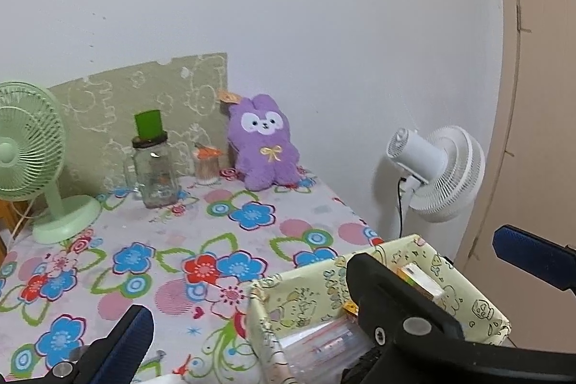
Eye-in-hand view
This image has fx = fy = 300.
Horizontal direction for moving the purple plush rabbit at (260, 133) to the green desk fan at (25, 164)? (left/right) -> Left.
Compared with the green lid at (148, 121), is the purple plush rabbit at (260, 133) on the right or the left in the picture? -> Right.
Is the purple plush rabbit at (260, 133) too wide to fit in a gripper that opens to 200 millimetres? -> No.
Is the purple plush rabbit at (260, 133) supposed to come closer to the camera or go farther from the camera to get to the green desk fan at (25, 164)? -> Closer.
